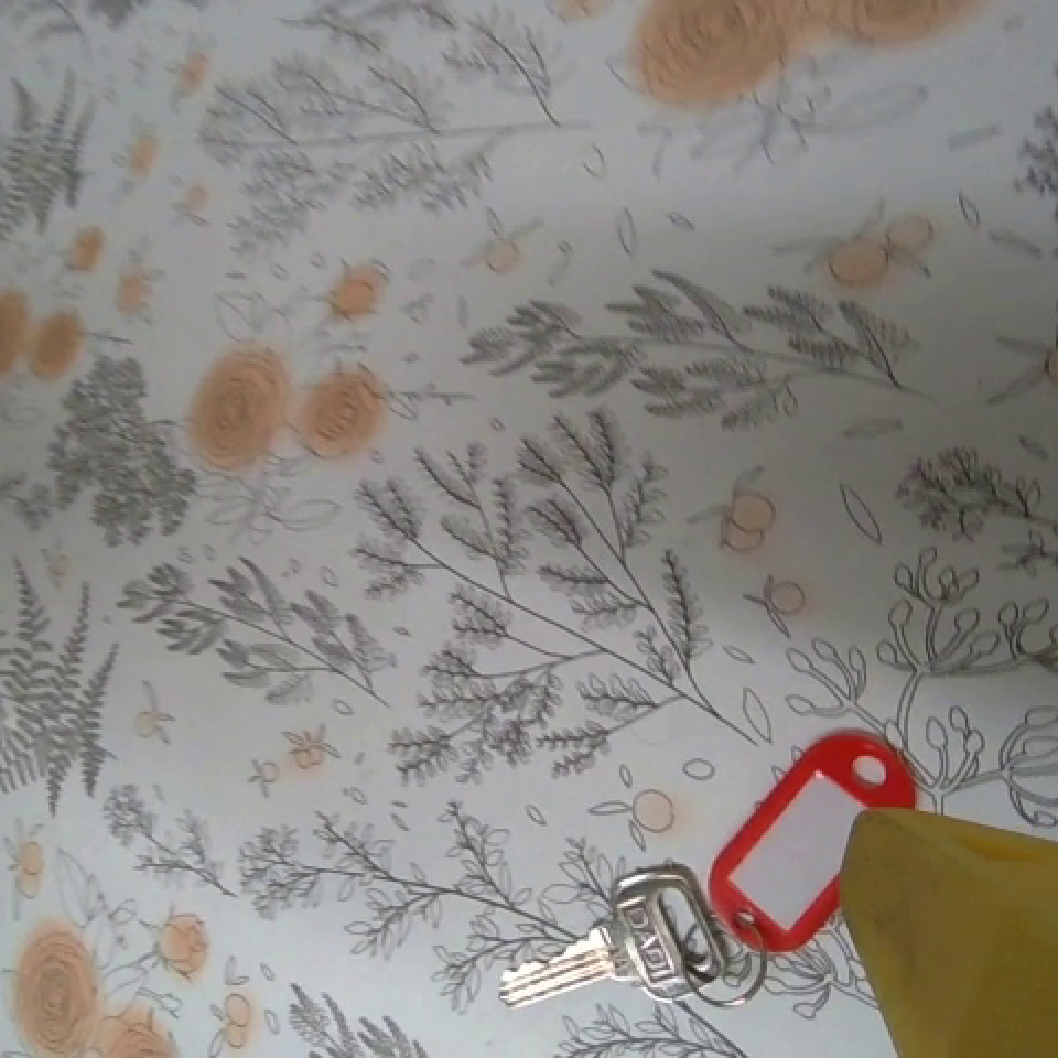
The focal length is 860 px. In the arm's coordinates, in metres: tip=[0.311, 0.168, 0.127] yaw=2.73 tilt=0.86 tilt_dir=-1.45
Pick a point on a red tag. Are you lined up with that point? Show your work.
Red tag: pixel (774, 887)
Spot straight below the gripper: (676, 809)
Gap right in the image ≈ 0.018 m
Gap up in the image ≈ -0.015 m
Image right, in the arm's axes = (cos(yaw), sin(yaw)) = (cos(2.73), sin(2.73)) = (-0.916, 0.400)
Image up, in the arm's axes = (-sin(yaw), cos(yaw)) = (-0.400, -0.916)
Move = gap right · image right + gap up · image up = 0.018 · (-0.916, 0.400) + (-0.015) · (-0.400, -0.916) = (-0.010, 0.021) m
Goal = tip + move = (0.311, 0.168) + (-0.010, 0.021) = (0.301, 0.189) m
Length of the move = √((-0.010)² + 0.021²) = 0.023 m
Lined up (within 0.02 m)? 0.023 ≥ 0.02, so no
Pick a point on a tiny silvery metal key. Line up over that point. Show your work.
Tiny silvery metal key: pixel (635, 946)
Spot straight below the gripper: (676, 809)
Gap right in the image ≈ -0.010 m
Gap up in the image ≈ -0.029 m
Image right, in the arm's axes = (cos(yaw), sin(yaw)) = (cos(2.73), sin(2.73)) = (-0.916, 0.400)
Image up, in the arm's axes = (-sin(yaw), cos(yaw)) = (-0.400, -0.916)
Move = gap right · image right + gap up · image up = -0.010 · (-0.916, 0.400) + (-0.029) · (-0.400, -0.916) = (0.021, 0.023) m
Goal = tip + move = (0.311, 0.168) + (0.021, 0.023) = (0.332, 0.191) m
Length of the move = √(0.021² + 0.023²) = 0.031 m
Lined up before the move (within 0.02 m)? 0.031 ≥ 0.02, so no
